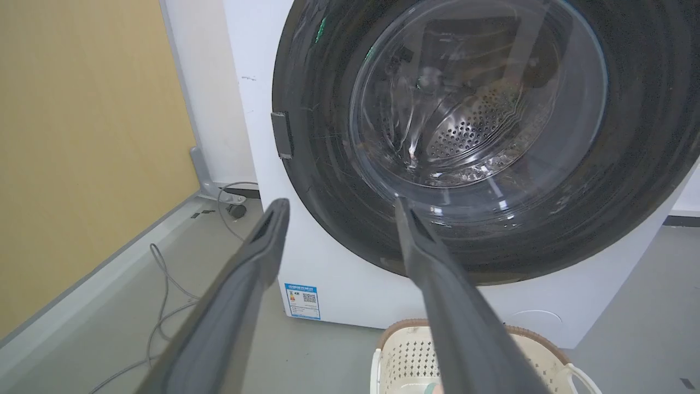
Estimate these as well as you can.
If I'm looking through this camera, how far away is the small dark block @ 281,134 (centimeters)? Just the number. 34.5
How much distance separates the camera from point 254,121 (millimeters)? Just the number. 379
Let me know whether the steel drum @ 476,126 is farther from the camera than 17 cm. yes
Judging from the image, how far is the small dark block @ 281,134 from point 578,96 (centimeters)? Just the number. 37.3
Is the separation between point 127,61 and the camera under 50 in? yes
